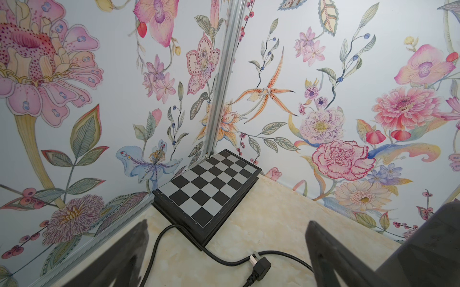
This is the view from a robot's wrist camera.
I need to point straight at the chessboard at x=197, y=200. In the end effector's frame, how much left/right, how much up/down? 2.8 in to the left and 7.8 in down
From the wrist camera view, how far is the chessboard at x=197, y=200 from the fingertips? 11.8 in
